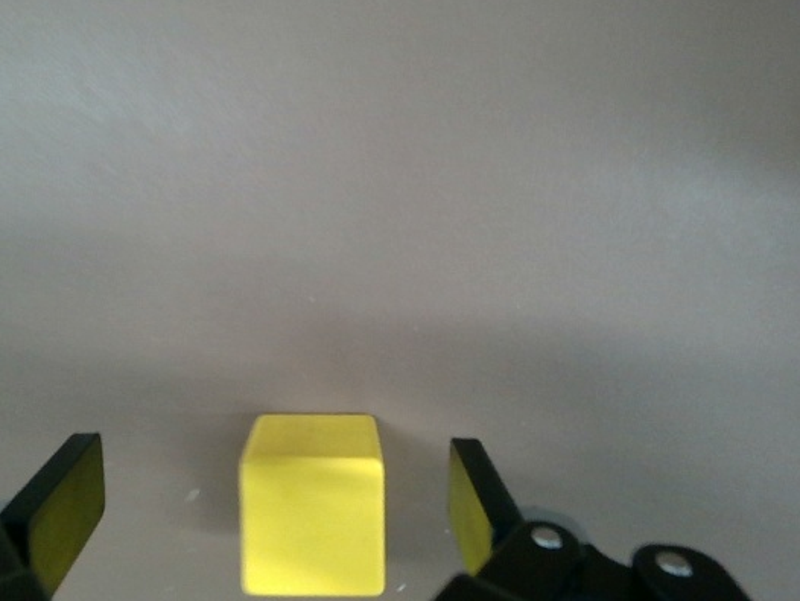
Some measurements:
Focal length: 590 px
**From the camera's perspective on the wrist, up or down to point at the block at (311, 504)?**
down

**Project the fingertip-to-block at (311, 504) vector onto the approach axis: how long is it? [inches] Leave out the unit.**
1.5

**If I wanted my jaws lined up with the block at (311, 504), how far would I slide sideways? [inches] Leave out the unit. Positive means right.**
+0.3

